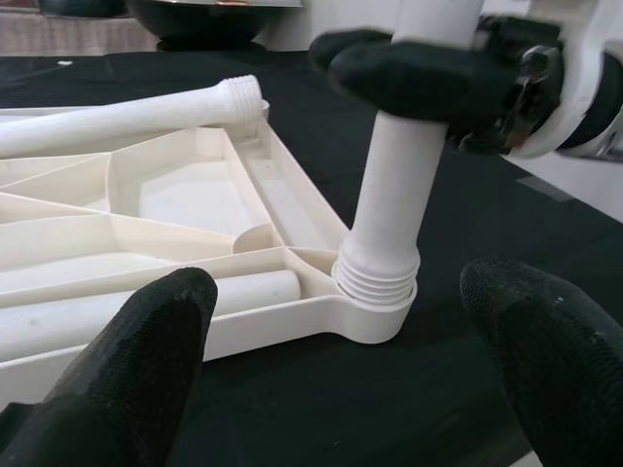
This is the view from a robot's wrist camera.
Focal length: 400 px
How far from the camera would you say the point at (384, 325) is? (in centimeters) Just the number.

26.3

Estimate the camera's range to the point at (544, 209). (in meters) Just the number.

0.441

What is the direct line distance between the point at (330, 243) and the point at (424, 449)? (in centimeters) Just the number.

16.4

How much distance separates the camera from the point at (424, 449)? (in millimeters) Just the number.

219

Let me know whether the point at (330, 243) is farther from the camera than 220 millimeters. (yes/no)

Yes.

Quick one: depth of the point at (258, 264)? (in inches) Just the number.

11.0

